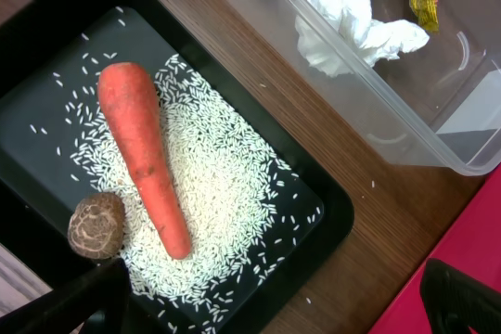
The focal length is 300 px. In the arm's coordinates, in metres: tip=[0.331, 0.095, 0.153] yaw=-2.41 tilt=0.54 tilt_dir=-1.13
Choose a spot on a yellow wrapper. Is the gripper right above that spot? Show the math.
Yellow wrapper: pixel (424, 19)
Where the gripper would land: (245, 219)
Offset right in the image: about 0.151 m
Offset up in the image: about 0.173 m
Image right, in the arm's axes = (cos(yaw), sin(yaw)) = (cos(-2.41), sin(-2.41)) = (-0.744, -0.668)
Image up, in the arm's axes = (-sin(yaw), cos(yaw)) = (0.668, -0.744)
Move = offset right * image right + offset up * image up = 0.151 * (-0.744, -0.668) + 0.173 * (0.668, -0.744) = (0.003, -0.230) m
New position = tip + move = (0.331, 0.095) + (0.003, -0.230) = (0.334, -0.135) m
Distance to move = sqrt(0.003^2 + (-0.230)^2) = 0.230 m
Lined up (within 0.02 m)? 0.230 >= 0.02, so no
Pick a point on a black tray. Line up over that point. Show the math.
Black tray: pixel (27, 167)
Where the gripper would land: (245, 219)
Offset right in the image: about -0.166 m
Offset up in the image: about 0.041 m
Image right, in the arm's axes = (cos(yaw), sin(yaw)) = (cos(-2.41), sin(-2.41)) = (-0.744, -0.668)
Image up, in the arm's axes = (-sin(yaw), cos(yaw)) = (0.668, -0.744)
Move = offset right * image right + offset up * image up = -0.166 * (-0.744, -0.668) + 0.041 * (0.668, -0.744) = (0.151, 0.080) m
New position = tip + move = (0.331, 0.095) + (0.151, 0.080) = (0.482, 0.175) m
Distance to move = sqrt(0.151^2 + 0.080^2) = 0.171 m
Already lined up (within 0.02 m)? 0.171 >= 0.02, so no
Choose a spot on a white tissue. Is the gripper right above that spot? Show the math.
White tissue: pixel (375, 38)
Where the gripper would land: (245, 219)
Offset right in the image: about 0.098 m
Offset up in the image: about 0.145 m
Image right, in the arm's axes = (cos(yaw), sin(yaw)) = (cos(-2.41), sin(-2.41)) = (-0.744, -0.668)
Image up, in the arm's axes = (-sin(yaw), cos(yaw)) = (0.668, -0.744)
Move = offset right * image right + offset up * image up = 0.098 * (-0.744, -0.668) + 0.145 * (0.668, -0.744) = (0.024, -0.173) m
New position = tip + move = (0.331, 0.095) + (0.024, -0.173) = (0.355, -0.078) m
Distance to move = sqrt(0.024^2 + (-0.173)^2) = 0.175 m
Lined up (within 0.02 m)? 0.175 >= 0.02, so no
